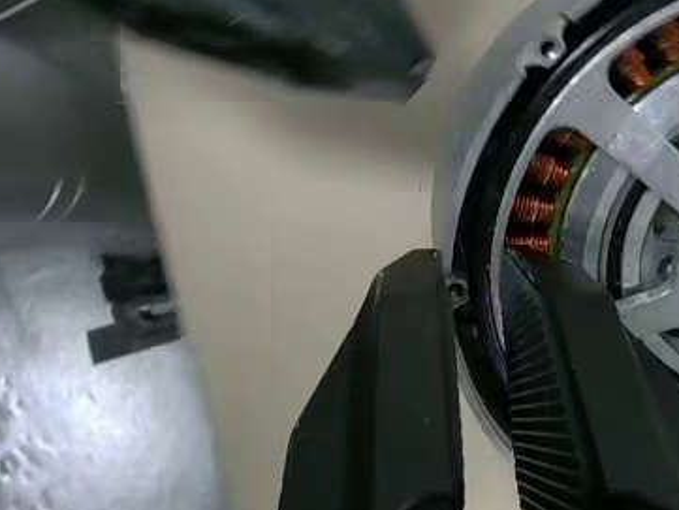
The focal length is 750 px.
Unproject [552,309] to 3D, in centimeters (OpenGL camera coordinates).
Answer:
(2.2, -0.5, -7.5)

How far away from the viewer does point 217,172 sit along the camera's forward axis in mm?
153

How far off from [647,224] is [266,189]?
0.267 ft

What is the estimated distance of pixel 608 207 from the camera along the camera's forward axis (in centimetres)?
9.4

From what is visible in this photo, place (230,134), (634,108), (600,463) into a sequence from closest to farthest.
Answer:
1. (600,463)
2. (634,108)
3. (230,134)

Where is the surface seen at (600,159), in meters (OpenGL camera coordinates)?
(0.033, 0.012, -0.093)

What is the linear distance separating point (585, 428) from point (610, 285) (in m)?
0.039

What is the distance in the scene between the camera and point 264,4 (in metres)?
0.095

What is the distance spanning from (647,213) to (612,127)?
1.2 centimetres

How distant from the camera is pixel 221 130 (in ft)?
0.502

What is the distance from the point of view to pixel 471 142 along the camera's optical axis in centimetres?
9.5

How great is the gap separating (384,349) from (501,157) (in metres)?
0.035

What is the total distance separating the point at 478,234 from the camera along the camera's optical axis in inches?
3.86

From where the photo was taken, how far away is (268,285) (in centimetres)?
15.4

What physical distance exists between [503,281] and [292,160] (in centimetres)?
7.3

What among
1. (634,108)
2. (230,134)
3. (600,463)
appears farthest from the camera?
(230,134)

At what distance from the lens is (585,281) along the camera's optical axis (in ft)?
0.259

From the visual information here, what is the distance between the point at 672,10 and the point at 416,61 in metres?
0.035

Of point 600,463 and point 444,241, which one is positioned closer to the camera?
point 600,463

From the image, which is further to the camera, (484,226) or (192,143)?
(192,143)

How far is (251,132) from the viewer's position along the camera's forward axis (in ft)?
0.502

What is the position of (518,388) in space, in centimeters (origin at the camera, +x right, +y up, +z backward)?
(2.0, -1.5, -8.2)
